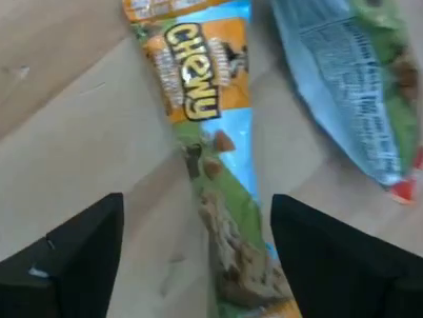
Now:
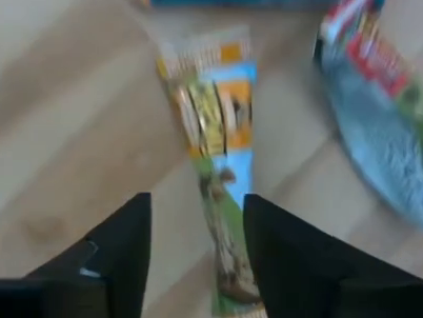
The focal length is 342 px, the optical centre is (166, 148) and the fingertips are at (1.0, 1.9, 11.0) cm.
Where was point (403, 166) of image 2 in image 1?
[360, 101]
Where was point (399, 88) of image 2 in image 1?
out of view
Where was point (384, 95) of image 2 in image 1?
out of view
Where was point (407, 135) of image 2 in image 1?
[366, 55]
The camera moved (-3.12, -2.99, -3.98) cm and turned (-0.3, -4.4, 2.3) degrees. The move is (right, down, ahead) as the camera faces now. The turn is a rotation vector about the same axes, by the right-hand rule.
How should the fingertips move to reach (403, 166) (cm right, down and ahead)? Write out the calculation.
Same point in image 1: (360, 101)
Lens distortion: small
Without the rotation = (360, 101) rotated by (0.3, 4.4, -2.3) degrees = (394, 88)
Parallax in y = 88 − 166 = -78 px
Pixels from centre = 88 − 148 = -60 px
Depth = (focal length × move down − pixels from centre × move ahead) / parallax = (342 × (-2.99) − (-60) × (-3.98)) / (-78) = (-1022.58 − 238.8) / (-78) = -1261.38 / (-78) = 16.2 cm
Right of the camera ≈ 11.4 cm
Down from the camera ≈ 0.9 cm
Offset = (right, down, depth) − fingertips = (11.4, 0.9, 16.2) − (1.0, 1.9, 11.0) = (10.4, -1.0, 5.2) cm
Is that point where the fingertips would close? no
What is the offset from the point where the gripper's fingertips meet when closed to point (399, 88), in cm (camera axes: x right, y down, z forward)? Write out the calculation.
Same point in image 1: out of view, so can't triangulate
Depth by eye ≈ 14.2 cm
Right of the camera = (x − centre x) × depth / focal length = (399 − 166) × 14.2 / 342 = 9.7 cm
Down from the camera = (y − centre y) × depth / focal length = (88 − 148) × 14.2 / 342 = -2.5 cm
Offset = (right, down, depth) − fingertips = (9.7, -2.5, 14.2) − (1.0, 1.9, 11.0) = (8.7, -4.4, 3.2) cm
Is that point where the fingertips would close? no
